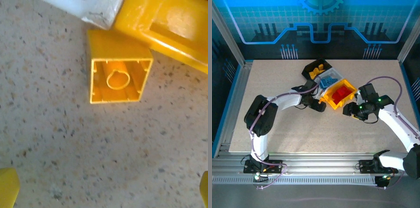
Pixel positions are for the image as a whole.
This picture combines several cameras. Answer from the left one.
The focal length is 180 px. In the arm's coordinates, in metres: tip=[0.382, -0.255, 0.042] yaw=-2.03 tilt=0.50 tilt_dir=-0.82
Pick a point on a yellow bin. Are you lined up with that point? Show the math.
Yellow bin: at (190, 33)
Where the gripper would land: (100, 164)
Error right in the image ≈ 0.037 m
Error up in the image ≈ 0.072 m
Image right, in the arm's axes = (cos(yaw), sin(yaw)) = (cos(-2.03), sin(-2.03)) = (-0.443, -0.896)
Image up, in the arm's axes = (-sin(yaw), cos(yaw)) = (0.896, -0.443)
Move = error right × image right + error up × image up = 0.037 × (-0.443, -0.896) + 0.072 × (0.896, -0.443) = (0.048, -0.065) m
Target = tip + move = (0.382, -0.255) + (0.048, -0.065) = (0.430, -0.320) m
Distance to move = √(0.048² + (-0.065)²) = 0.081 m
Lined up (within 0.02 m)? 0.081 ≥ 0.02, so no
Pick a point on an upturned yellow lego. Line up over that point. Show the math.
Upturned yellow lego: at (120, 79)
Where the gripper would land: (100, 164)
Error right in the image ≈ 0.008 m
Error up in the image ≈ 0.053 m
Image right, in the arm's axes = (cos(yaw), sin(yaw)) = (cos(-2.03), sin(-2.03)) = (-0.443, -0.896)
Image up, in the arm's axes = (-sin(yaw), cos(yaw)) = (0.896, -0.443)
Move = error right × image right + error up × image up = 0.008 × (-0.443, -0.896) + 0.053 × (0.896, -0.443) = (0.044, -0.031) m
Target = tip + move = (0.382, -0.255) + (0.044, -0.031) = (0.426, -0.286) m
Distance to move = √(0.044² + (-0.031)²) = 0.054 m
Lined up before moving (within 0.02 m)? 0.054 ≥ 0.02, so no
